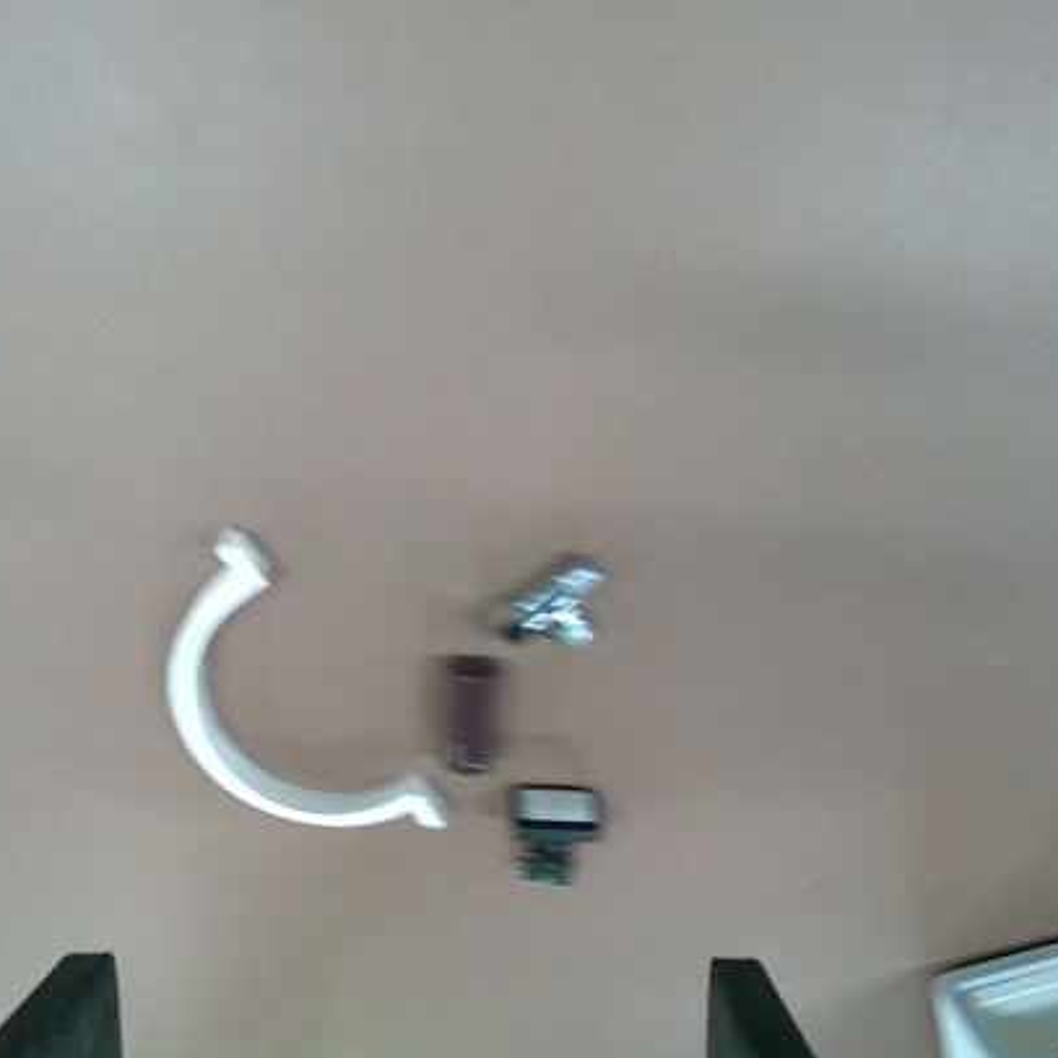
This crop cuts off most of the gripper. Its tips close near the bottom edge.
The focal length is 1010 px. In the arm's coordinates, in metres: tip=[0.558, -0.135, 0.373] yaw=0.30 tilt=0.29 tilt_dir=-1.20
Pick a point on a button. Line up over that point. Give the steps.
Button: pixel (552, 825)
Going straight down, the gripper lands at: (437, 484)
Gap right in the picture: about 0.059 m
Gap up in the picture: about -0.191 m
Picture right, in the arm's axes = (cos(yaw), sin(yaw)) = (cos(0.30), sin(0.30)) = (0.955, 0.296)
Picture up, in the arm's axes = (-sin(yaw), cos(yaw)) = (-0.296, 0.955)
Move = gap right * picture right + gap up * picture up = 0.059 * (0.955, 0.296) + (-0.191) * (-0.296, 0.955) = (0.113, -0.165) m
Target = tip + move = (0.558, -0.135) + (0.113, -0.165) = (0.671, -0.300) m
Distance to move = sqrt(0.113^2 + (-0.165)^2) = 0.200 m
Lined up to begin with (within 0.02 m)? 0.200 >= 0.02, so no
